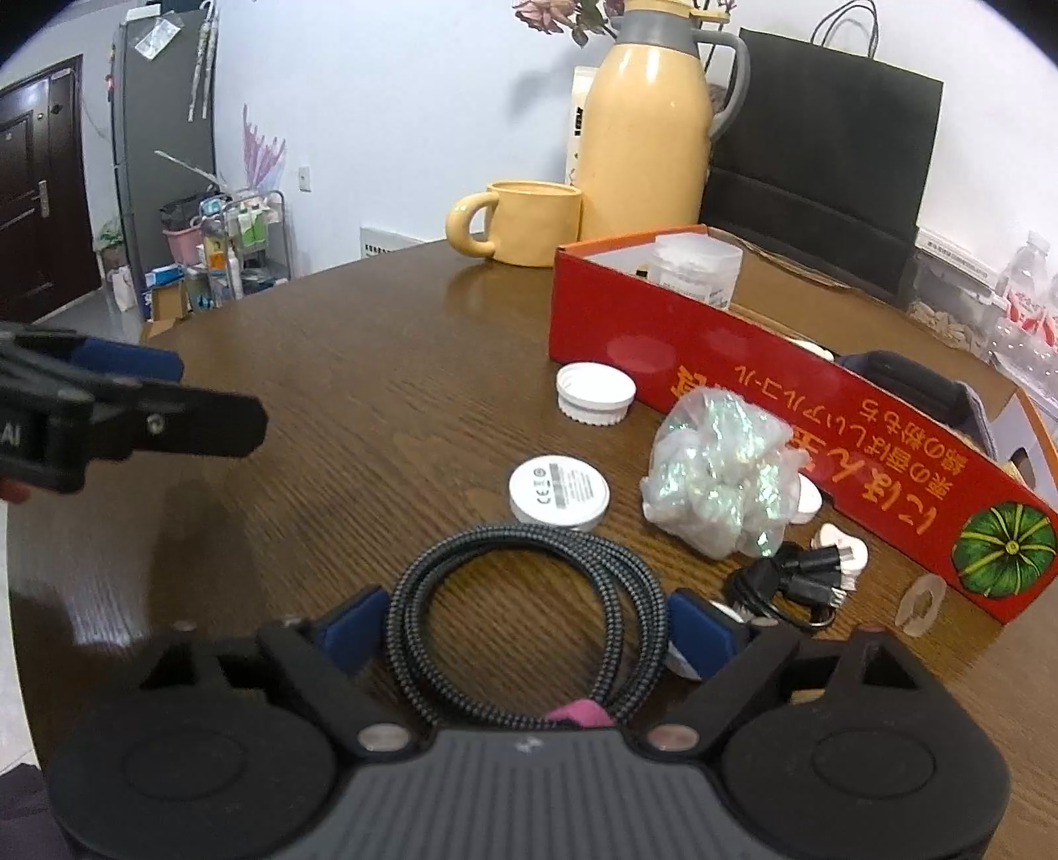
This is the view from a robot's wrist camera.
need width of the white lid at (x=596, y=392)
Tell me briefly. Width-wise, the white lid at (x=596, y=392) comes in at 4.0 cm.
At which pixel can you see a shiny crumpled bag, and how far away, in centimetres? (x=721, y=483), 16.0 cm
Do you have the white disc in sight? Yep.
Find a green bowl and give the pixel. No green bowl in view, so I can't say.
